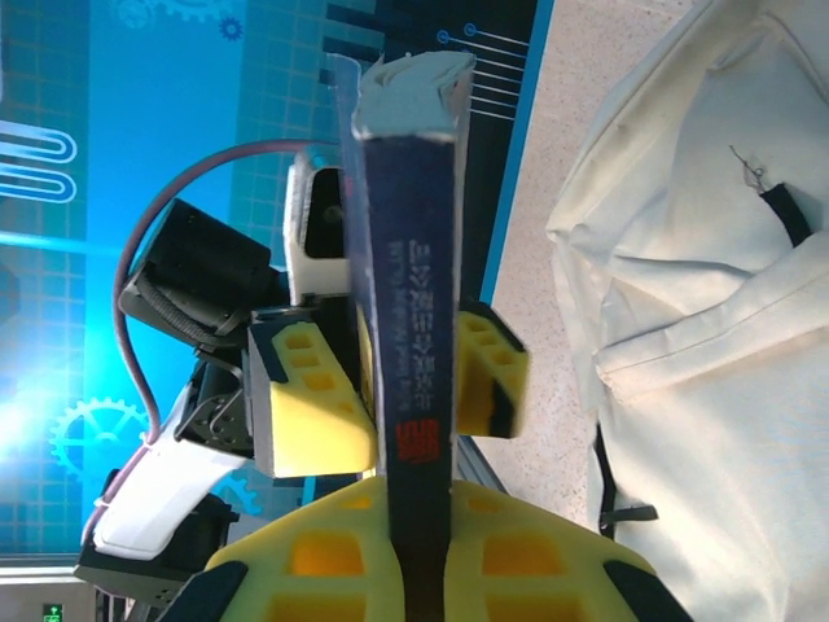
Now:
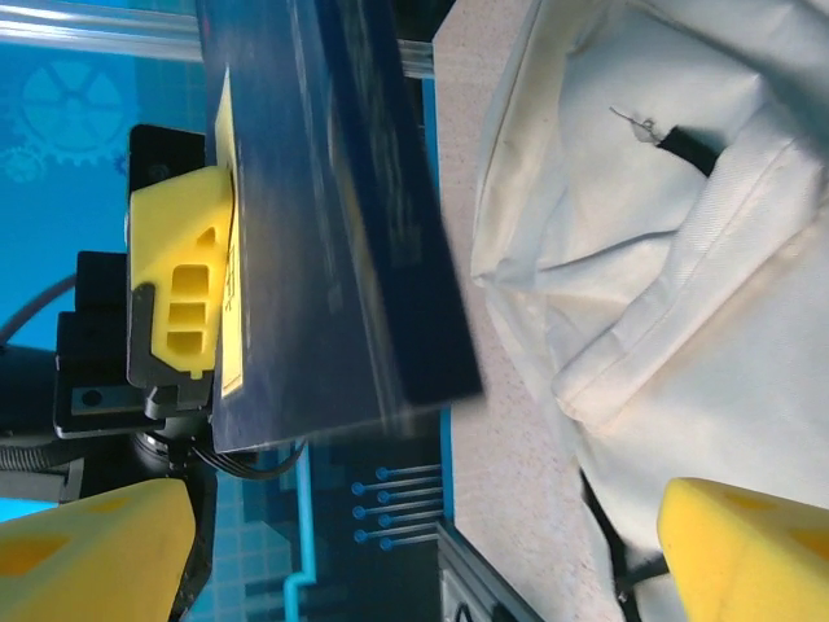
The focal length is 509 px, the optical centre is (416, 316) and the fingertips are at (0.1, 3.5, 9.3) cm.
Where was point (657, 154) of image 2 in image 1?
[757, 202]
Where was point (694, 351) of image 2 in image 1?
[728, 374]
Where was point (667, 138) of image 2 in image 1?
[772, 191]
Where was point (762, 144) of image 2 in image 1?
out of view
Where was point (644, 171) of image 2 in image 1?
[740, 210]
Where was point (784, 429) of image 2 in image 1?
[778, 457]
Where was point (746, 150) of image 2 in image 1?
out of view
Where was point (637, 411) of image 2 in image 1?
[664, 398]
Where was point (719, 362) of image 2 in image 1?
[745, 389]
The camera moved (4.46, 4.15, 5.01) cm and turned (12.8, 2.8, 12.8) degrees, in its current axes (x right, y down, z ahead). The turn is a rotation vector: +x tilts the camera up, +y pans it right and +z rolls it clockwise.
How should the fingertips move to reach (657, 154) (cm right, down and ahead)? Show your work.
Match in image 1: (757, 202)
Lens distortion: small
With the camera's turn undone = (757, 202) rotated by (-12.8, -2.8, -12.8) degrees = (691, 254)
Disparity in y = 254 - 154 = 100 px
Pixels from centre = 254 - 316 = -62 px
Depth = (focal length * move down - pixels from centre * move ahead) / disparity = (509 * 4.15 - (-62) * 5.01) / 100 = (2112.35 - (-310.62)) / 100 = 2422.97 / 100 = 24.2 cm
Right of the camera ~ 11.6 cm
Down from the camera ~ -7.8 cm
From the fingertips = (right, down, depth) - fingertips = (11.6, -7.8, 24.2) - (0.1, 3.5, 9.3) = (11.5, -11.3, 14.9) cm
Between the fingers? no
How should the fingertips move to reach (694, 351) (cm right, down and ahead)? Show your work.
Match in image 1: (728, 374)
Lens distortion: small
With the camera's turn undone = (728, 374) rotated by (-12.8, -2.8, -12.8) degrees = (723, 419)
Disparity in y = 419 - 351 = 68 px
Pixels from centre = 419 - 316 = 103 px
Depth = (focal length * move down - pixels from centre * move ahead) / disparity = (509 * 4.15 - 103 * 5.01) / 68 = (2112.35 - 516.03) / 68 = 1596.32 / 68 = 23.5 cm
Right of the camera ~ 13.0 cm
Down from the camera ~ 1.7 cm
From the fingertips = (right, down, depth) - fingertips = (13.0, 1.7, 23.5) - (0.1, 3.5, 9.3) = (12.9, -1.8, 14.2) cm
Between the fingers? no
